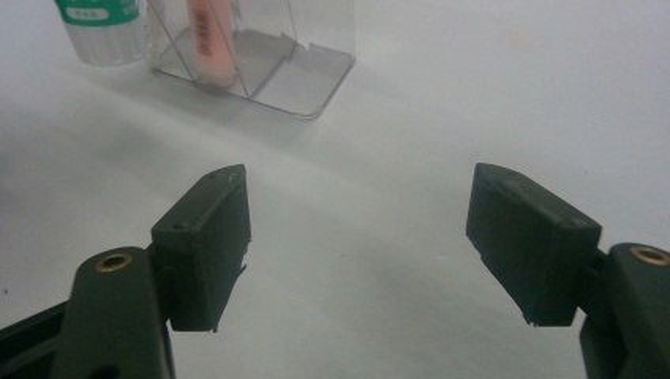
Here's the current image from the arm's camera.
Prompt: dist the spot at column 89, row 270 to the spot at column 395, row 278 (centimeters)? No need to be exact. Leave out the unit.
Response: 11

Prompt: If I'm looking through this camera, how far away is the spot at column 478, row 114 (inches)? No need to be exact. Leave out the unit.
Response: 7

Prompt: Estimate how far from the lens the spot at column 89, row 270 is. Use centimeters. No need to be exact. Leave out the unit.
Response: 6

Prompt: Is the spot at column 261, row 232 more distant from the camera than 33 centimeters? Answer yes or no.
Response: No

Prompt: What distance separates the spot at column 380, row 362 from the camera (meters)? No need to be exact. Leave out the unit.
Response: 0.13

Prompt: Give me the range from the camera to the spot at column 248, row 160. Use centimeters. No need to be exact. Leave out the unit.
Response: 18

